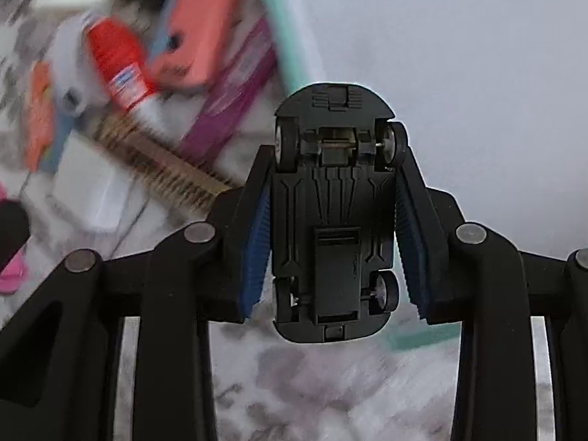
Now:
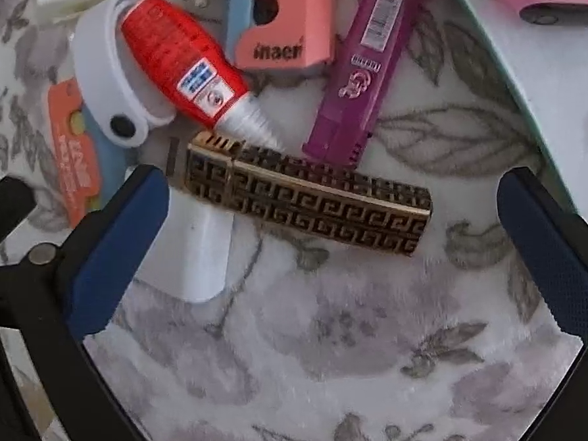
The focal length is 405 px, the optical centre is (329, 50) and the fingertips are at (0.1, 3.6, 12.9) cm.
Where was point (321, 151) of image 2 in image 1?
[189, 144]
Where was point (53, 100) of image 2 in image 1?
[35, 74]
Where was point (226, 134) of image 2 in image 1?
[132, 119]
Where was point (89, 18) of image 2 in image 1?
[68, 23]
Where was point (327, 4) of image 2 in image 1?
[213, 47]
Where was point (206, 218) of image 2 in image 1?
[108, 170]
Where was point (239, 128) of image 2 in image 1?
[143, 117]
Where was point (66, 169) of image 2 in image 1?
[33, 124]
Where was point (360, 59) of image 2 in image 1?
[228, 87]
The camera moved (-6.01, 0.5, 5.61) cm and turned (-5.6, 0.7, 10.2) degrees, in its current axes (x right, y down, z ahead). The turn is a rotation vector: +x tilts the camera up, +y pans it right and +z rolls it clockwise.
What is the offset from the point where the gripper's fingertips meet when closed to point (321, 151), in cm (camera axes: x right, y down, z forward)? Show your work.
Match in image 1: (189, 144)
Lens distortion: small
With the camera's turn undone = (189, 144) rotated by (5.6, -0.7, -10.2) degrees = (201, 127)
Parallax in x = 201 − 321 = -120 px
Pixels from centre = 201 − 329 = -128 px
Depth = (focal length × move right − pixels from centre × move ahead) ÷ parallax = (405 × (-6.01) − (-128) × 5.61) ÷ (-120) = (-2434.05 − (-718.08)) ÷ (-120) = -1715.97 ÷ (-120) = 14.3 cm
Right of the camera = (x − centre x) × depth ÷ focal length = (321 − 329) × 14.3 ÷ 405 = -0.3 cm
Down from the camera = (y − centre y) × depth ÷ focal length = (151 − 50) × 14.3 ÷ 405 = 3.6 cm
Offset = (right, down, depth) − fingertips = (-0.3, 3.6, 14.3) − (0.1, 3.6, 12.9) = (-0.4, 0.0, 1.4) cm
Would closing now pinch that exact spot? maybe
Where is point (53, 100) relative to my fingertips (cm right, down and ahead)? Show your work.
Match in image 1: (35, 74)
Lens distortion: too large to triangulate
Depth ≈ 15.3 cm
Right of the camera ≈ -12.6 cm
Down from the camera ≈ 2.3 cm
Offset = (right, down, depth) − fingertips = (-12.6, 2.3, 15.3) − (0.1, 3.6, 12.9) = (-12.7, -1.3, 2.4) cm
Would closing now pinch that exact spot? no
